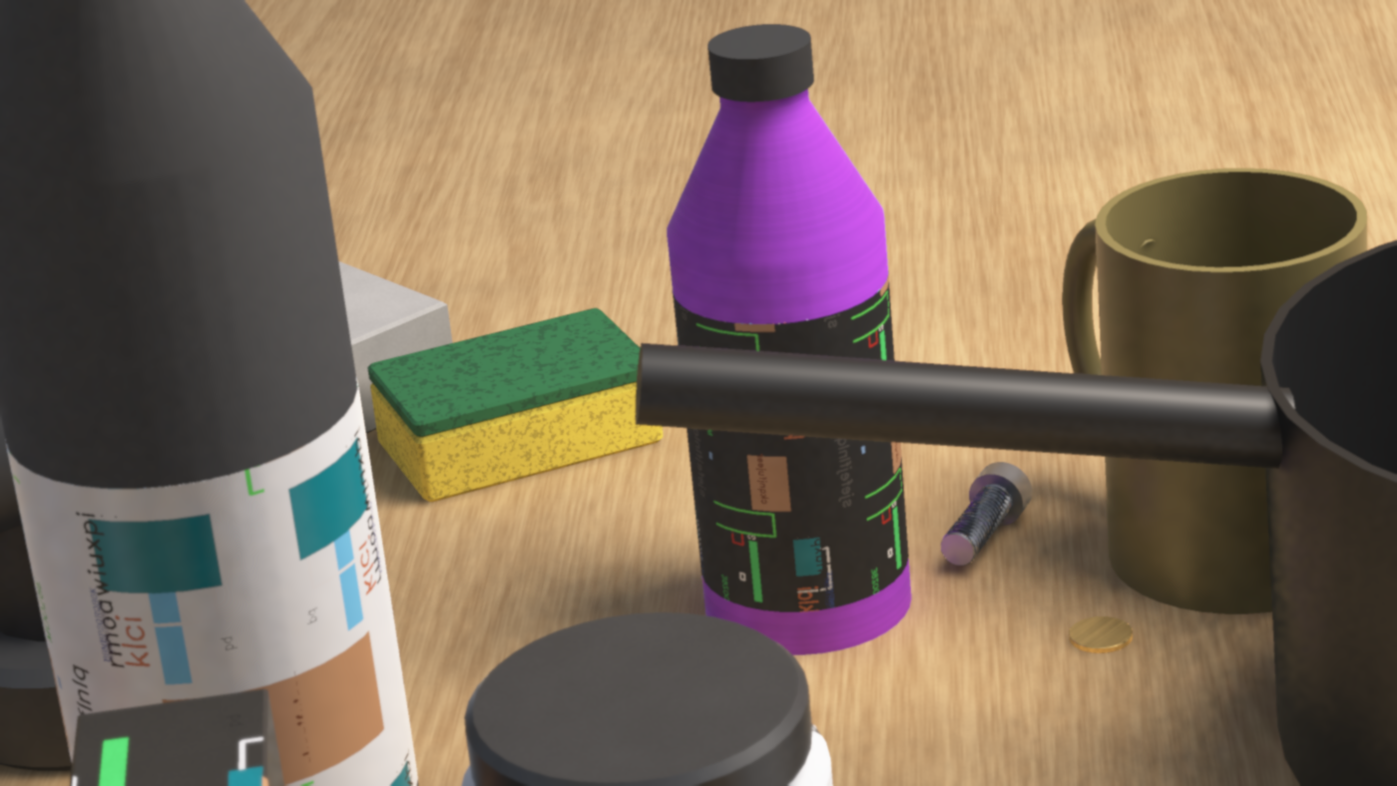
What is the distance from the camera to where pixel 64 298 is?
73.0cm

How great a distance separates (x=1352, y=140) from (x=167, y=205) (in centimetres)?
69.7

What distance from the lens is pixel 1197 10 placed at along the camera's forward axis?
145.7 centimetres

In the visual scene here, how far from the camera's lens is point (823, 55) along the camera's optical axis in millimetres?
1449

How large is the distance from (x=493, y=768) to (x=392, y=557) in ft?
1.341

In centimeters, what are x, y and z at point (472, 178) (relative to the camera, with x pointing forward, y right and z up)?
(134.8, -9.7, 9.2)

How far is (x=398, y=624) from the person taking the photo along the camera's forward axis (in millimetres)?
998

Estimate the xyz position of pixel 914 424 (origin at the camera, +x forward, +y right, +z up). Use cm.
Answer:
(82.1, 5.6, -0.8)

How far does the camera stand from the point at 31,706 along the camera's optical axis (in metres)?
0.923

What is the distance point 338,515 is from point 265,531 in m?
0.023

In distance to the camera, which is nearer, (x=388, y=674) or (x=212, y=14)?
(x=212, y=14)

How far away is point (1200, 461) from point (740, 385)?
124 millimetres

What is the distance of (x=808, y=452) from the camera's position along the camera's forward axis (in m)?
0.928

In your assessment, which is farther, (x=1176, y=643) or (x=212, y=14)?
(x=1176, y=643)

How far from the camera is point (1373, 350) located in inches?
36.12

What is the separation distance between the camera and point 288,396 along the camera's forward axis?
2.475ft

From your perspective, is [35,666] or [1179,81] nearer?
[35,666]
